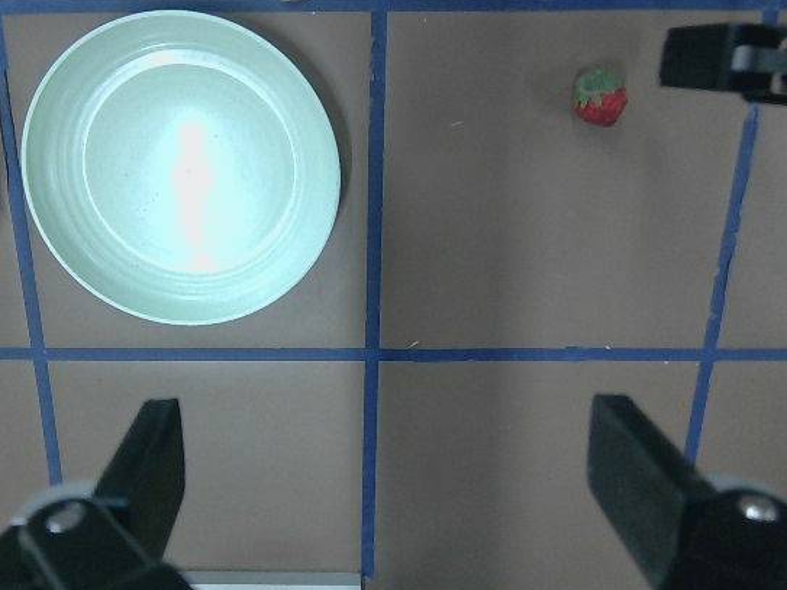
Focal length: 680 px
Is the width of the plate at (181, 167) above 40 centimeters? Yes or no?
No
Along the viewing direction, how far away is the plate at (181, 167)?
43.9 centimeters
